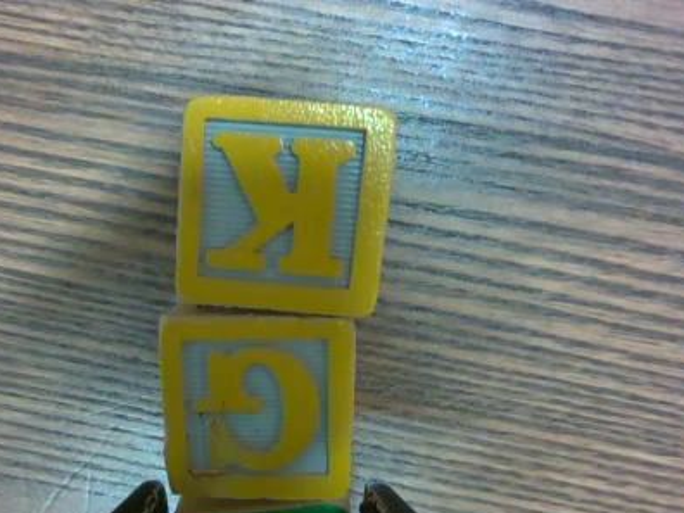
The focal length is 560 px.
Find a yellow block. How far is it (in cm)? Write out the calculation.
Position in the image: (256, 368)
Opposite edges: (164, 405), (351, 405)
Span in pixels = 351 − 164 = 187 px
Physical span ≈ 2.9 cm
Depth = focal length × physical span / span in pixels = 560 × 2.9 / 187 = 8.7 cm
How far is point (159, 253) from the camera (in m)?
0.113
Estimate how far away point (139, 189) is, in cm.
11.1
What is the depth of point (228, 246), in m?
0.082
